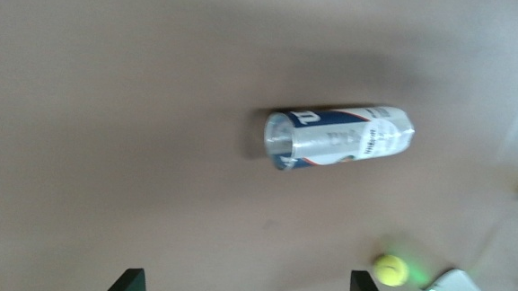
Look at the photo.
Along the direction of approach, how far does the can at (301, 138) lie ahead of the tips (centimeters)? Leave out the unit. 26.8
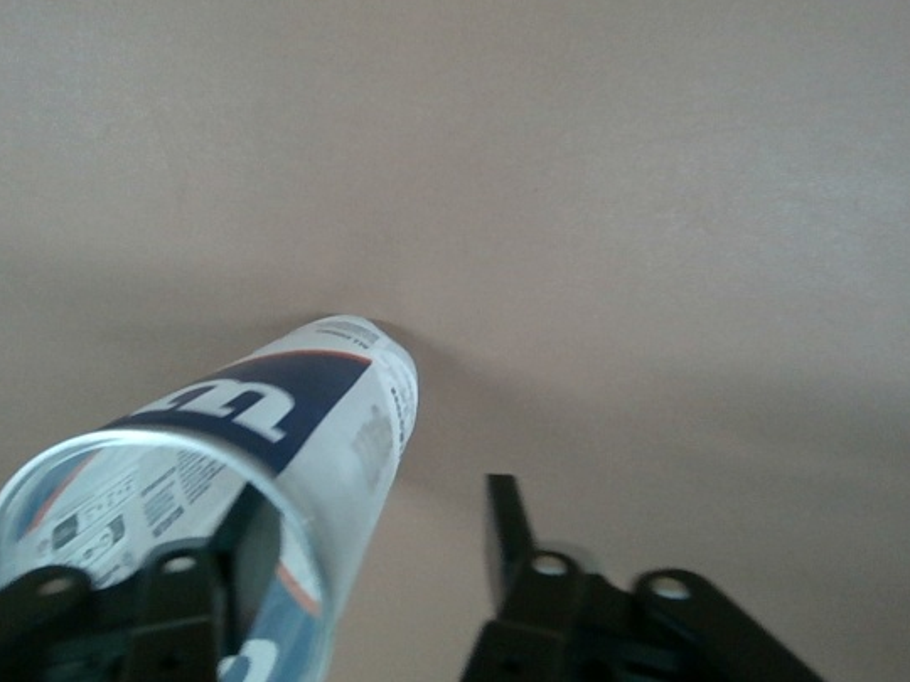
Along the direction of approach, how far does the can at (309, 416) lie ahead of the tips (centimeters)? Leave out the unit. 0.7
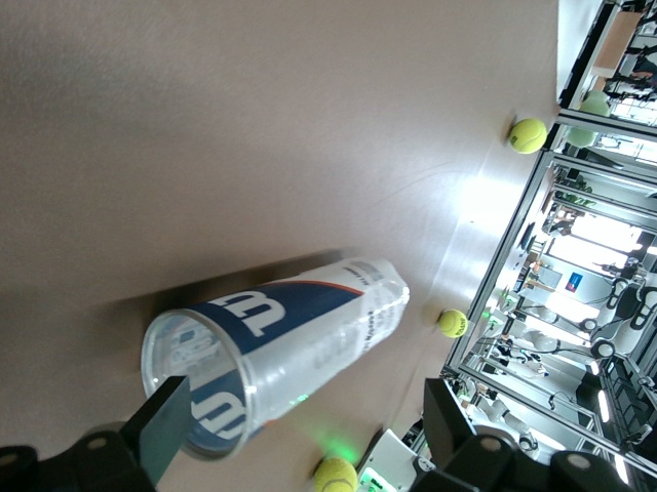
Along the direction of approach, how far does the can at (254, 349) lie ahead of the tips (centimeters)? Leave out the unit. 2.7
